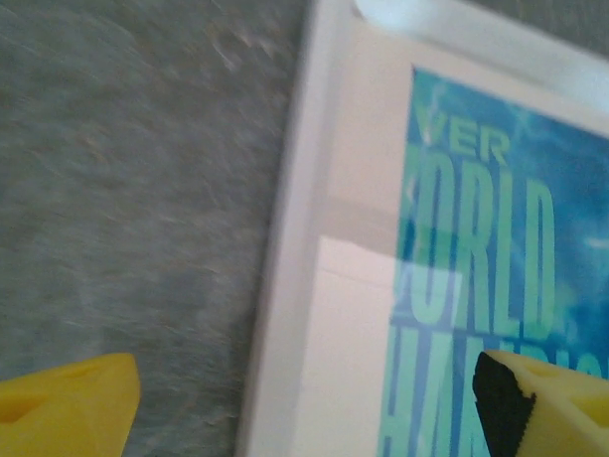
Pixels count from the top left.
Q: Is the spot at pixel (x=279, y=178) at less than 40 centimeters from the camera?
A. No B. Yes
A: B. Yes
Q: The spot at pixel (x=515, y=86) is it farther from camera than the spot at pixel (x=226, y=392)?
A. Yes B. No
A: A. Yes
Q: What distance is the spot at pixel (x=365, y=212) from the camera at?
A. 22.6 centimeters B. 13.2 centimeters
A: A. 22.6 centimeters
Q: Would you say the spot at pixel (x=104, y=306) or the spot at pixel (x=375, y=266) is farther from the camera?
A. the spot at pixel (x=104, y=306) B. the spot at pixel (x=375, y=266)
A: B. the spot at pixel (x=375, y=266)
Q: I'm checking: the spot at pixel (x=11, y=17) further than 30 centimeters from the camera?
A. No B. Yes
A: A. No
Q: Calculate the distance from the spot at pixel (x=365, y=212) to the spot at pixel (x=11, y=17).
A. 11.3 centimeters B. 20.2 centimeters C. 6.3 centimeters
A: B. 20.2 centimeters
